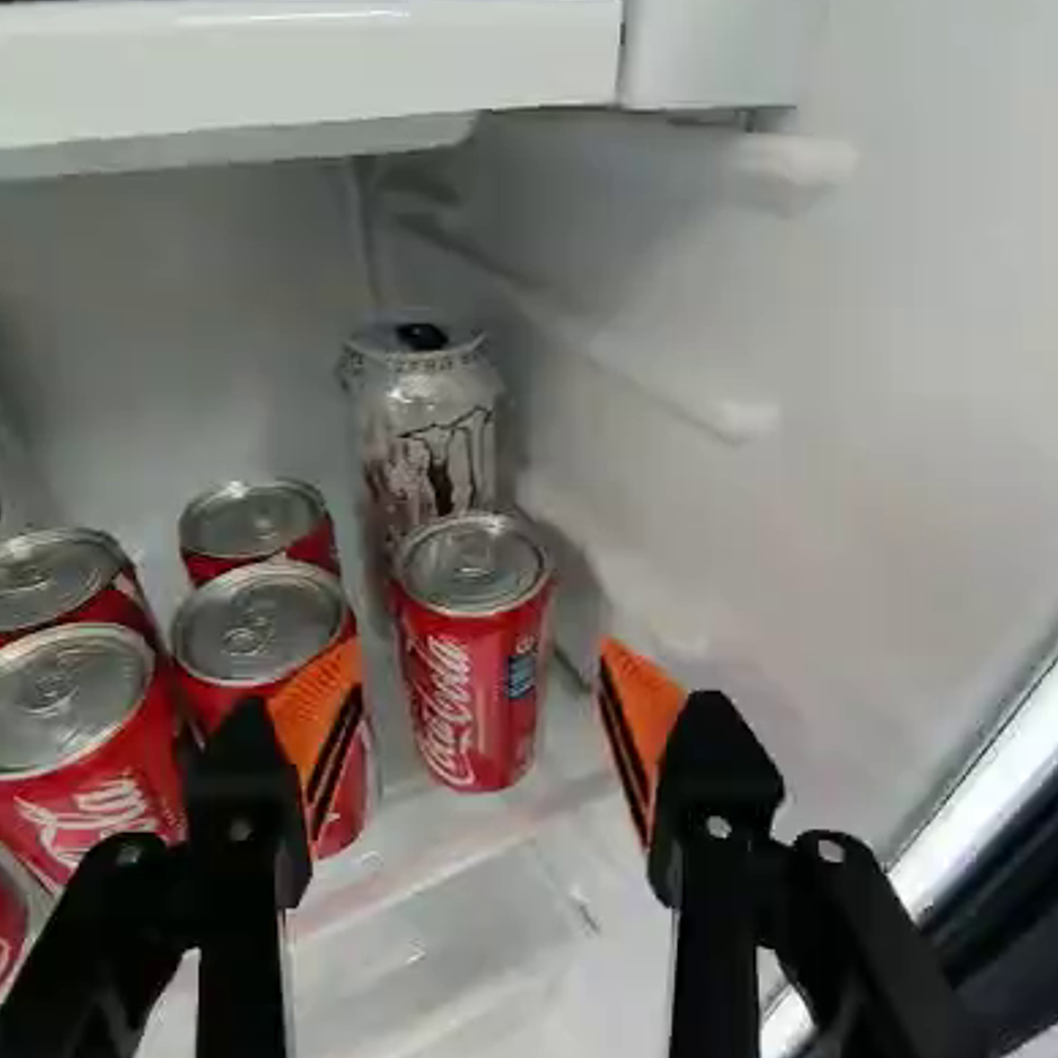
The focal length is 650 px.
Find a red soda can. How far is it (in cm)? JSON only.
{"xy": [477, 567], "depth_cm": 21.9}
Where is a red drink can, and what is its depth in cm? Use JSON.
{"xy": [265, 632], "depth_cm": 19.6}
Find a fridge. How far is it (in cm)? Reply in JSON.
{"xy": [868, 210], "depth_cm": 13.2}
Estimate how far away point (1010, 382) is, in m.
0.119
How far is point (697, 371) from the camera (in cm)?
18.5
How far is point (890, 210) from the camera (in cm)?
12.8
